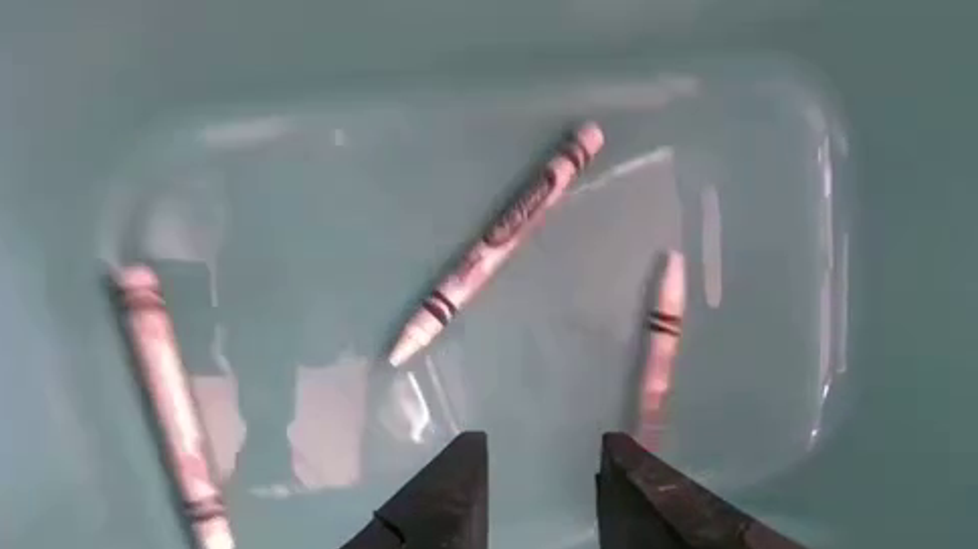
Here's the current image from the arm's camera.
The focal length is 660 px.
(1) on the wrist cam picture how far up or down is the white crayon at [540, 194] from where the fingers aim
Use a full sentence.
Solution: On the wrist cam picture, the white crayon at [540, 194] is away from where the fingers aim, vertically, by 3.3 cm up.
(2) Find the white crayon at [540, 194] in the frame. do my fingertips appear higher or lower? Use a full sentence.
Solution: The fingertips are lower in the frame.
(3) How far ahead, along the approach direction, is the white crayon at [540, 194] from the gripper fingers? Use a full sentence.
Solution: The along-axis distance from the fingertips to the white crayon at [540, 194] works out to 10.7 cm.
